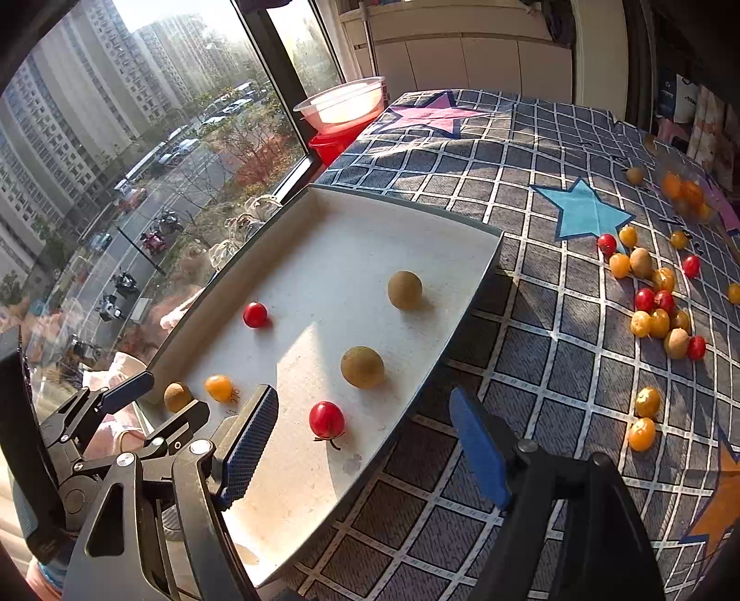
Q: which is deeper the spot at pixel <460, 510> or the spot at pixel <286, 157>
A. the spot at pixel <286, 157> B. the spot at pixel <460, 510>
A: A. the spot at pixel <286, 157>
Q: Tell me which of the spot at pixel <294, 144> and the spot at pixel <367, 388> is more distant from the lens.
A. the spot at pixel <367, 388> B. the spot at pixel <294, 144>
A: B. the spot at pixel <294, 144>
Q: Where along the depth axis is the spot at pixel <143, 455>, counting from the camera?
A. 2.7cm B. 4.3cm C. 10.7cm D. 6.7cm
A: C. 10.7cm
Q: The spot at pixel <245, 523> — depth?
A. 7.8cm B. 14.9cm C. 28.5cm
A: B. 14.9cm
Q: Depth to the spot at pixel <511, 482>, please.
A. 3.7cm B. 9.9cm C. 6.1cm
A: C. 6.1cm
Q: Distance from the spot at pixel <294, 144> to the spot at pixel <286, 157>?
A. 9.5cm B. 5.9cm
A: A. 9.5cm
